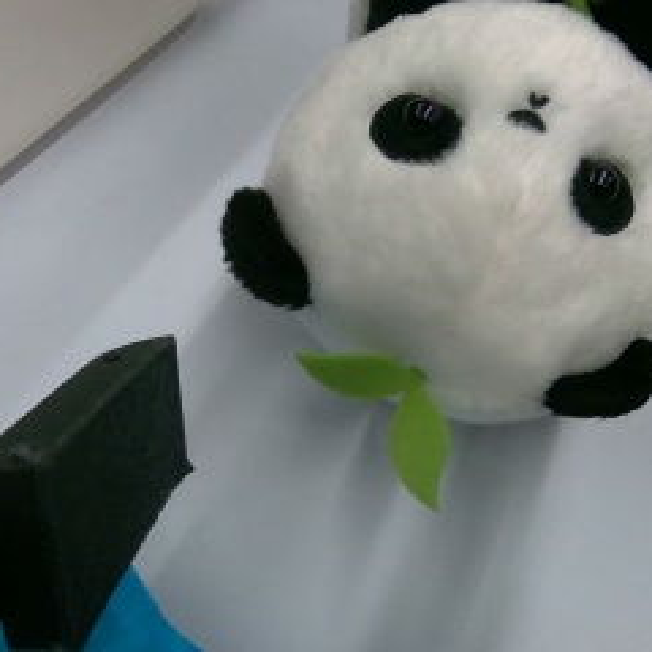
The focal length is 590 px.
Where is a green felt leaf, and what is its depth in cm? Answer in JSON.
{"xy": [419, 433], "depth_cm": 16.1}
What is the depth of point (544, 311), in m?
0.15
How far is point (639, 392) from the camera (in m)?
0.16
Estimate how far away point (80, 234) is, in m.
0.25
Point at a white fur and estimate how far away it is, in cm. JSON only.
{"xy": [468, 281], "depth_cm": 14.5}
